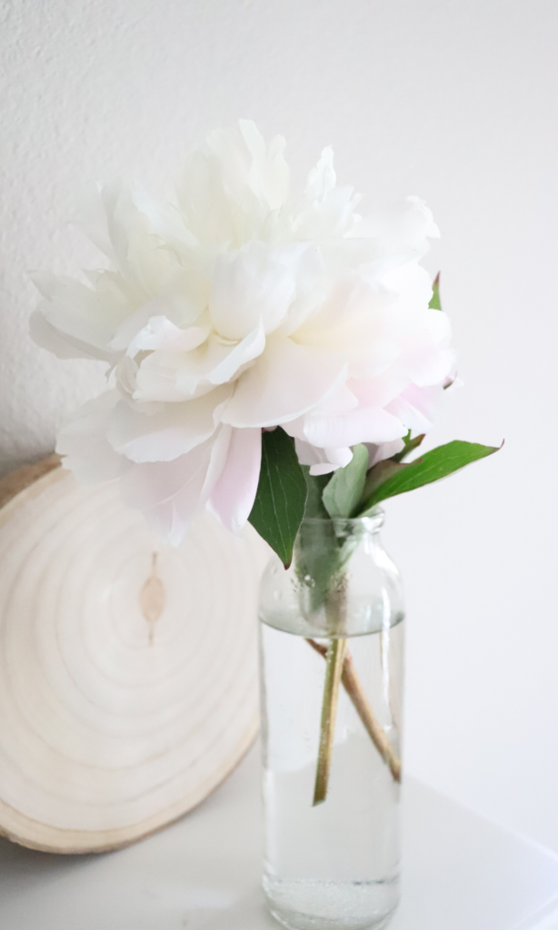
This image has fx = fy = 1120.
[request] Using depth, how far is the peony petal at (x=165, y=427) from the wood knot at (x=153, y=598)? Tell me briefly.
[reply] approx 6.6 in
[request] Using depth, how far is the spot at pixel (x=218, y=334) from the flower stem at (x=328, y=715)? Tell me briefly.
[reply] approx 6.9 in
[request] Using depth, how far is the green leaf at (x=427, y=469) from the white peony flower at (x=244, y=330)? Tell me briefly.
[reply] approx 4.2 in
